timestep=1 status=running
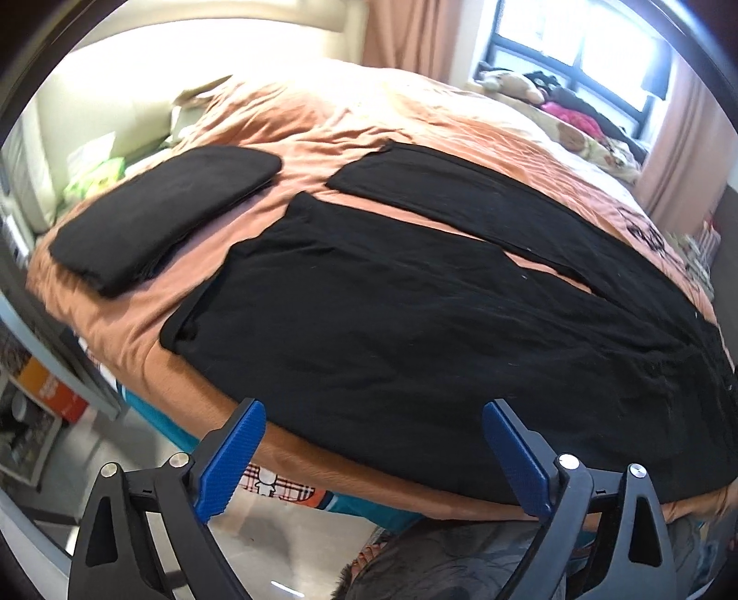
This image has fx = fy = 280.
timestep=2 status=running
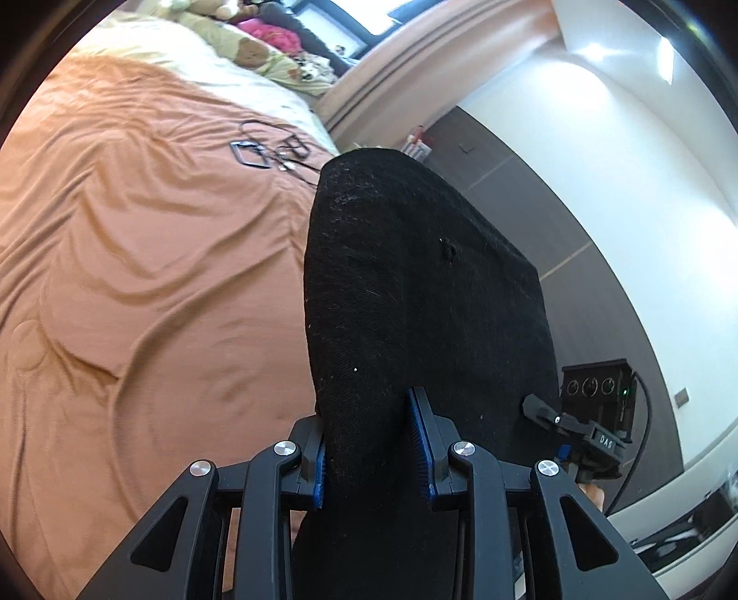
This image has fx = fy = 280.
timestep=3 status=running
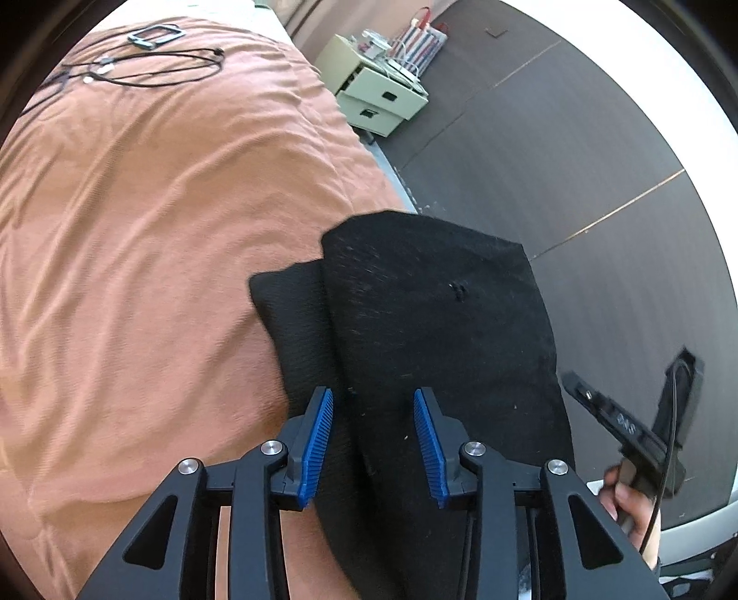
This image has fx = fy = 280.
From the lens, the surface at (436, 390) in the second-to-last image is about 14.0 centimetres away.
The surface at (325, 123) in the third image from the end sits 47.3 centimetres from the camera.
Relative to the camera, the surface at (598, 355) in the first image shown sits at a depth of 20.8 centimetres.
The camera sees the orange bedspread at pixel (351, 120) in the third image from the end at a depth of 50.5 centimetres.
